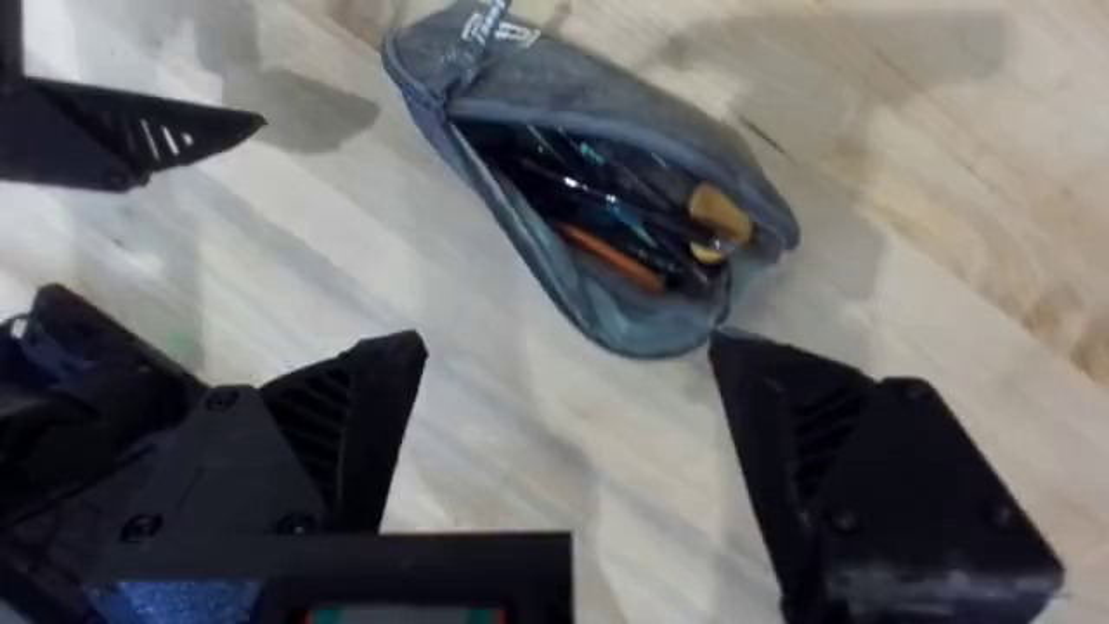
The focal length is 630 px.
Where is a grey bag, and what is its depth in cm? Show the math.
Location: (479, 70)
Opposite edges: (502, 223), (666, 95)
Span in pixels = √((666 − 502)² + (223 − 95)²) = 208 px
Physical span ≈ 10.3 cm
Distance = focal length × physical span ÷ span in pixels = 630 × 10.3 ÷ 208 = 31.2 cm
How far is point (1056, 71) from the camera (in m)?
0.317
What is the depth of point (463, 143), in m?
0.293
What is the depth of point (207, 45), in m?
0.400
